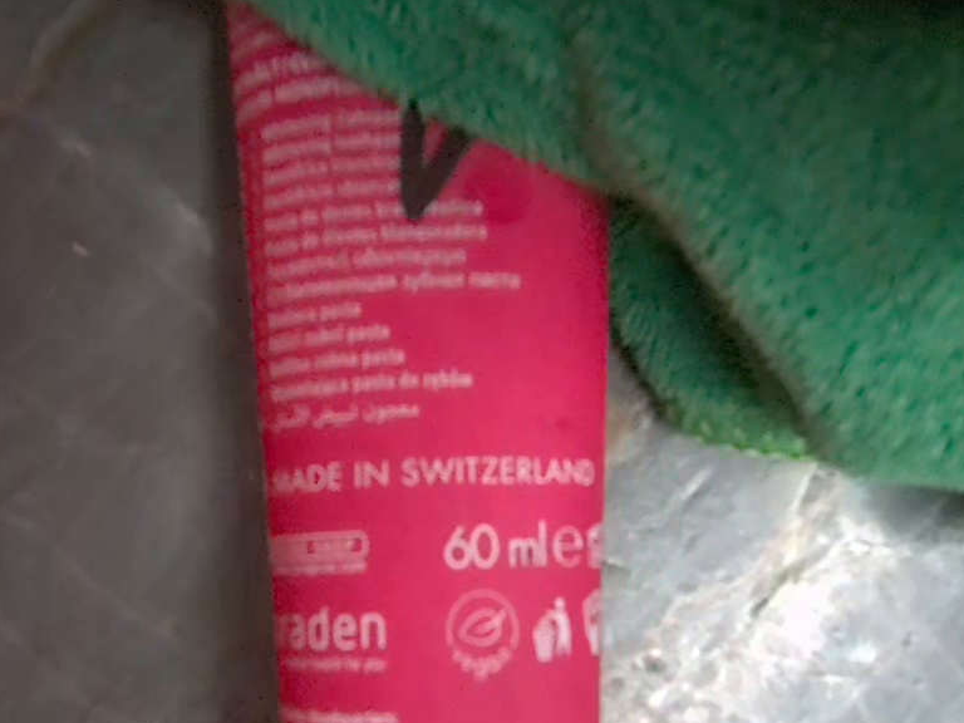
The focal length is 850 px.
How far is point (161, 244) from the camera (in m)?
0.094
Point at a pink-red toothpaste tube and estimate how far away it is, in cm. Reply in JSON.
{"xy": [428, 256], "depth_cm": 7.4}
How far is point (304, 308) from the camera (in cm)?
7.6
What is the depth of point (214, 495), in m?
0.095
